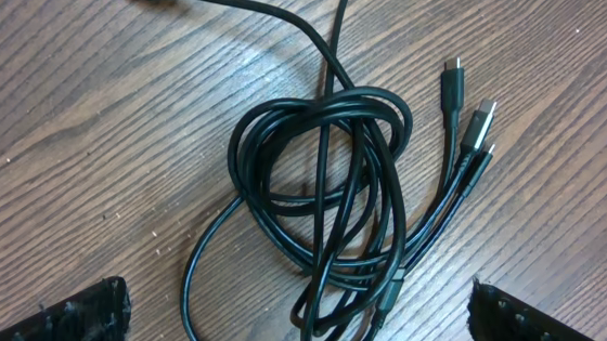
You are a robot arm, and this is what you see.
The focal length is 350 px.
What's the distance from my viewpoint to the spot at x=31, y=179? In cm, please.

20 centimeters

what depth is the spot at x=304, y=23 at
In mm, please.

165 millimeters

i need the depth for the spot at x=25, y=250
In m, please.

0.20 meters

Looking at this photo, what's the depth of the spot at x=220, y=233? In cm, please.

21 centimeters

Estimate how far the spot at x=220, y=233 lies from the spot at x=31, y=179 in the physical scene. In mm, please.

109 millimeters

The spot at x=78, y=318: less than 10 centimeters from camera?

yes

